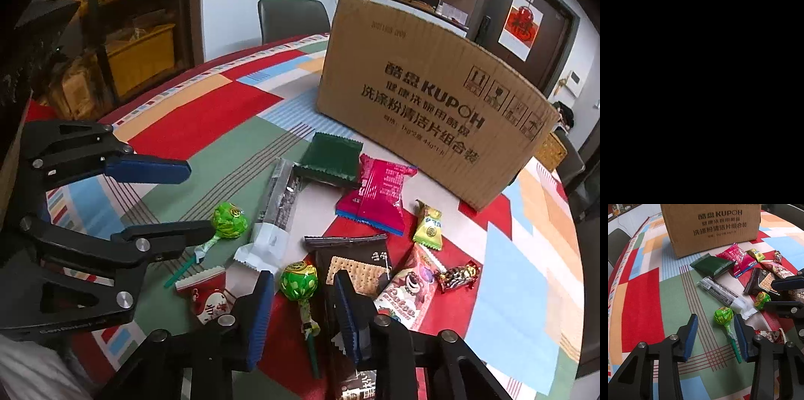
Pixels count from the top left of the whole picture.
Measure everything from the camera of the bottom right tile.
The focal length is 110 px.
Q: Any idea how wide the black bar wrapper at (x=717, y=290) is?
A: 23 mm
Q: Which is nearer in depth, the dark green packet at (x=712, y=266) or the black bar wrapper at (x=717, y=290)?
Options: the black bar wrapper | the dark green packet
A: the black bar wrapper
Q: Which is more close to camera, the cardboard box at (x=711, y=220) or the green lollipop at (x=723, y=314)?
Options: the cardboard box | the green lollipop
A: the green lollipop
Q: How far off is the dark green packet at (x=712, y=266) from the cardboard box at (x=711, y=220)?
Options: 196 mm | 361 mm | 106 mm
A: 106 mm
